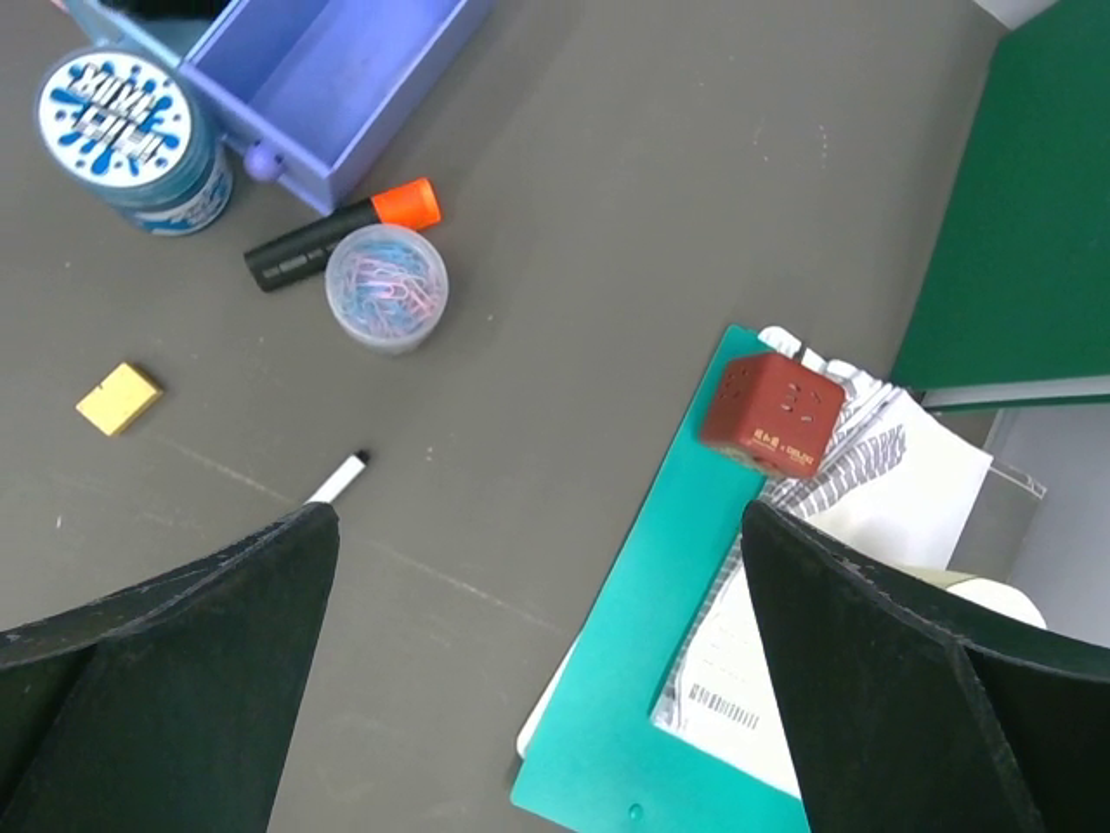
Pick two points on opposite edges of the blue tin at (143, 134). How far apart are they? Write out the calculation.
Actual size ~ 5.9 cm
Endpoints: (89, 188), (185, 93)
Size in pixels = sqrt((185 - 89)**2 + (188 - 93)**2) = 135 px
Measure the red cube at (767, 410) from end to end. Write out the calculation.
Actual size ~ 6.9 cm
Endpoints: (717, 390), (830, 437)
Size in pixels = sqrt((830 - 717)**2 + (437 - 390)**2) = 122 px
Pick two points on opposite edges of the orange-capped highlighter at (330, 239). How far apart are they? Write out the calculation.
Actual size ~ 10.5 cm
Endpoints: (252, 273), (434, 196)
Size in pixels = sqrt((434 - 252)**2 + (273 - 196)**2) = 198 px
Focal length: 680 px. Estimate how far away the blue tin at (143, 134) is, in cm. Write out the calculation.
Depth = focal length * actual size / size in pixels = 680 * 5.9 / 135 = 29.7 cm
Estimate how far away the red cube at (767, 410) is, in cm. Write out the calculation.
Depth = focal length * actual size / size in pixels = 680 * 6.9 / 122 = 38.5 cm
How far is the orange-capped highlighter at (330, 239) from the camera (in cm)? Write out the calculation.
Depth = focal length * actual size / size in pixels = 680 * 10.5 / 198 = 36.1 cm
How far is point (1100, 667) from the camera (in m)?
0.063
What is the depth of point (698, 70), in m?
0.433
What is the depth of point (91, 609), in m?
0.088
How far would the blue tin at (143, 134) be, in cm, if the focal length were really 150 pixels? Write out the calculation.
Depth = focal length * actual size / size in pixels = 150 * 5.9 / 135 = 6.6 cm
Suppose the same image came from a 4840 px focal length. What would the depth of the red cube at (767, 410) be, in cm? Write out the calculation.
Depth = focal length * actual size / size in pixels = 4840 * 6.9 / 122 = 273.7 cm
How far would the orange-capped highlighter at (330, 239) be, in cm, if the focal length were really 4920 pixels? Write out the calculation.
Depth = focal length * actual size / size in pixels = 4920 * 10.5 / 198 = 260.9 cm
